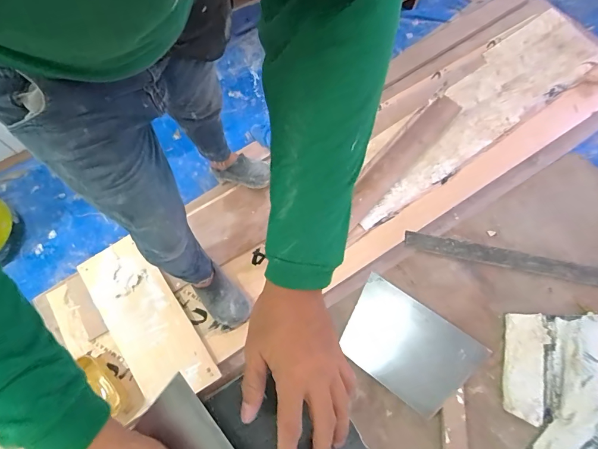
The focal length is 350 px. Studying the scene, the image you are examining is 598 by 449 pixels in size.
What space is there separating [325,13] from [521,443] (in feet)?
1.437

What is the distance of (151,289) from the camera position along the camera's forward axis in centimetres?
105.4

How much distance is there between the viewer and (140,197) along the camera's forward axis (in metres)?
0.527

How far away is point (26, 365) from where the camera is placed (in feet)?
0.795

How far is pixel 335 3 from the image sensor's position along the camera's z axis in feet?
0.762

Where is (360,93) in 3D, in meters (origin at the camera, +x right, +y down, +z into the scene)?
(0.044, -0.097, 0.265)

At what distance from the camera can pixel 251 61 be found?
1.559 meters

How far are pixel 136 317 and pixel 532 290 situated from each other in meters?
0.984

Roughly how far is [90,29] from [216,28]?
1.115 feet

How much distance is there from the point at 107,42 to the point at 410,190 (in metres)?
1.109

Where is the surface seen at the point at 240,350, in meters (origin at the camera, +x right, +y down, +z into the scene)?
(-0.191, 0.397, 1.085)

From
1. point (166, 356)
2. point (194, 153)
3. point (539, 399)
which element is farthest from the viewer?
point (194, 153)

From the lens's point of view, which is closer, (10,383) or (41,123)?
(10,383)

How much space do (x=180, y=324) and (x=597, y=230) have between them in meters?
0.970

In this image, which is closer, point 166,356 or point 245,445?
point 245,445

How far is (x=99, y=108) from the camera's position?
0.439 m

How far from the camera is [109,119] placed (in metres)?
0.455

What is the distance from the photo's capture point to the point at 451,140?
1.420 metres

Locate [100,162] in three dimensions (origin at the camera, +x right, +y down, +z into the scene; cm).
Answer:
(-28.4, -8.8, 47.0)

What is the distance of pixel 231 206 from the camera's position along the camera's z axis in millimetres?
1201

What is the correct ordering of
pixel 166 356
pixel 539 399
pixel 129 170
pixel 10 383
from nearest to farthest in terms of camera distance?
pixel 10 383, pixel 539 399, pixel 129 170, pixel 166 356

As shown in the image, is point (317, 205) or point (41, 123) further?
point (41, 123)

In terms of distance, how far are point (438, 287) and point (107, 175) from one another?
0.471 metres
